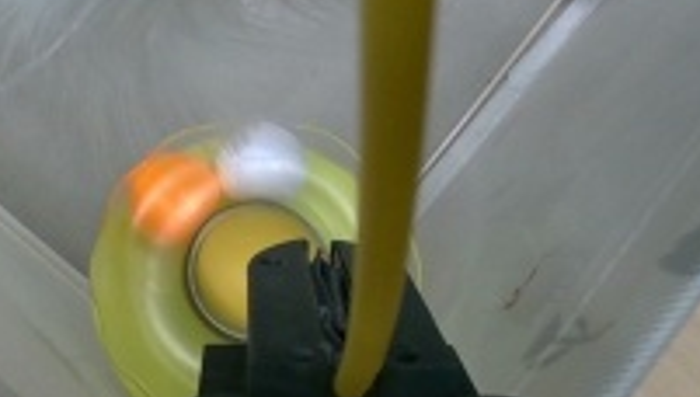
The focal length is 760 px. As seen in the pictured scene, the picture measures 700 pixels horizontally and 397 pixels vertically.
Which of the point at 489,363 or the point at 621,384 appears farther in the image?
the point at 489,363

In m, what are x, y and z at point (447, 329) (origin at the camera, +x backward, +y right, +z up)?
(-0.204, 0.025, -0.035)

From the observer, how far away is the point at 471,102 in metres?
0.323

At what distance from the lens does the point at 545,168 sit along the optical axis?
0.231 m

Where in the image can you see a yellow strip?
(395, 85)

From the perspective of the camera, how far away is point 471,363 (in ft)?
0.580

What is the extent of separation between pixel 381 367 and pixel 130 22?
25.3 centimetres

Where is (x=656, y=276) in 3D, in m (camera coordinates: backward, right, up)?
(-0.138, 0.052, -0.014)

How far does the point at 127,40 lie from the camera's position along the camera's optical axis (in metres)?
0.300

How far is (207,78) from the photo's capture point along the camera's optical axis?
30.5cm

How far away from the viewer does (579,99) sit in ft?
0.830

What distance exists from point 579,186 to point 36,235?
0.204m

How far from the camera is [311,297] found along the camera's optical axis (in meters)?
0.104

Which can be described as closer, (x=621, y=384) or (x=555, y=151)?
(x=621, y=384)

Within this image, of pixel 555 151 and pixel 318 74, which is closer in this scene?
pixel 555 151

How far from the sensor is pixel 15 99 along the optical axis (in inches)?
11.47

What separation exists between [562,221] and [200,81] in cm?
16.7

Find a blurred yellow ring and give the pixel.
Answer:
(151,318)
